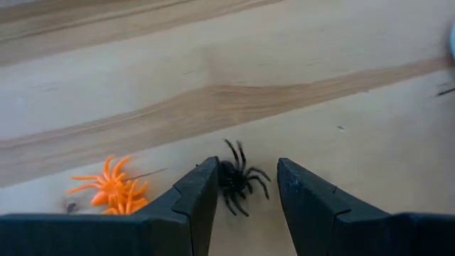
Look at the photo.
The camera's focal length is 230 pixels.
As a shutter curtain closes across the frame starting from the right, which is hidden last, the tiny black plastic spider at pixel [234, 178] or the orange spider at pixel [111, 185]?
the orange spider
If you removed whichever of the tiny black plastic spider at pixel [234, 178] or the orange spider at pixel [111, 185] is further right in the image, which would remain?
the orange spider
